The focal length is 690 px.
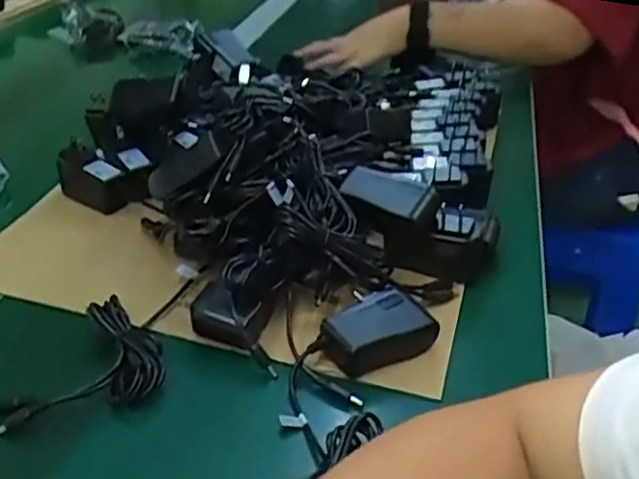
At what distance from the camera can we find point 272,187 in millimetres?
553

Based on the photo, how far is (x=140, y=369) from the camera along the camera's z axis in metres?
0.434

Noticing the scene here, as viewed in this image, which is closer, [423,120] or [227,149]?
[227,149]

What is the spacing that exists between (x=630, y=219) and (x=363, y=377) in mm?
818

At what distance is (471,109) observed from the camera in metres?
0.715

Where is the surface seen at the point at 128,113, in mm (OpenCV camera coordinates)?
(-180, -119, 636)

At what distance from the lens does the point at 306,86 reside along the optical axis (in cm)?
78.9

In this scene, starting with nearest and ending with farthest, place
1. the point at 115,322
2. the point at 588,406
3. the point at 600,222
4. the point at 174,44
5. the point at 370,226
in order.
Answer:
the point at 588,406 < the point at 115,322 < the point at 370,226 < the point at 174,44 < the point at 600,222

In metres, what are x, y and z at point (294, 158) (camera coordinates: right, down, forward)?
(-0.021, -0.066, 0.560)

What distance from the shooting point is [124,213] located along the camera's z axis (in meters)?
0.601

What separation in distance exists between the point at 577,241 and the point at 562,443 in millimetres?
914

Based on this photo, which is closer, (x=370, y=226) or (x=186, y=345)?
(x=186, y=345)

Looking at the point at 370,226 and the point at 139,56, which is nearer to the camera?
the point at 370,226

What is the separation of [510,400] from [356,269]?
187 mm

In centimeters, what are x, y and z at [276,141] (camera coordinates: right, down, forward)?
(-3.9, -8.8, 61.9)

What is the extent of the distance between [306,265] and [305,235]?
33 mm

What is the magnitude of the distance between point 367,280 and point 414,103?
319mm

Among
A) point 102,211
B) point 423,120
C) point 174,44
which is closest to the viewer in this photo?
point 102,211

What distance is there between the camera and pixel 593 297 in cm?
129.5

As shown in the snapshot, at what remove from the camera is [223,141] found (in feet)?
1.893

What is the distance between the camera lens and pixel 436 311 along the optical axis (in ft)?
1.658

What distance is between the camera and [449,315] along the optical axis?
506mm

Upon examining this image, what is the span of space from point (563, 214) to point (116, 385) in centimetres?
85.8
